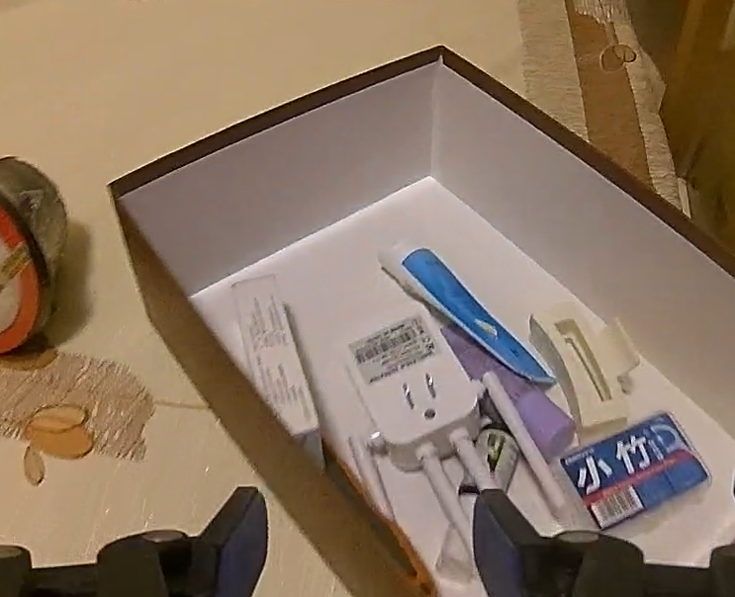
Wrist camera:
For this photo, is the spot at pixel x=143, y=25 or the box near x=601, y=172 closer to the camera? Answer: the box near x=601, y=172
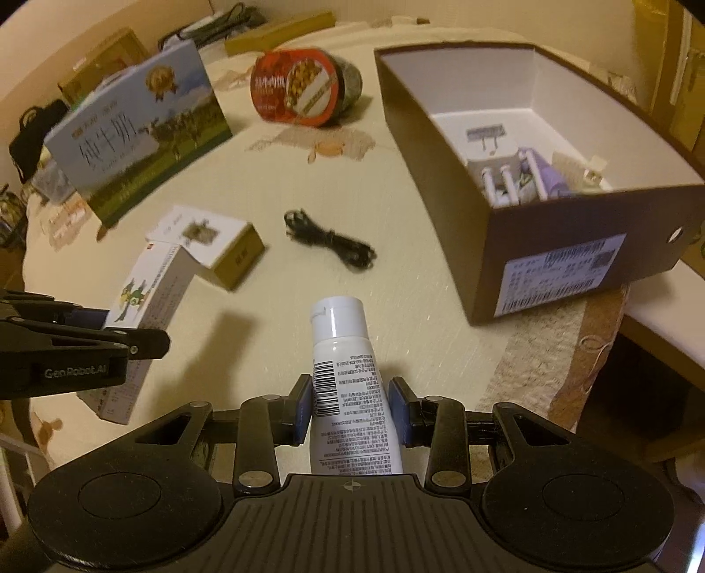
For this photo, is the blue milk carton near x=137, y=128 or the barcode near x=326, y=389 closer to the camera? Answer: the barcode
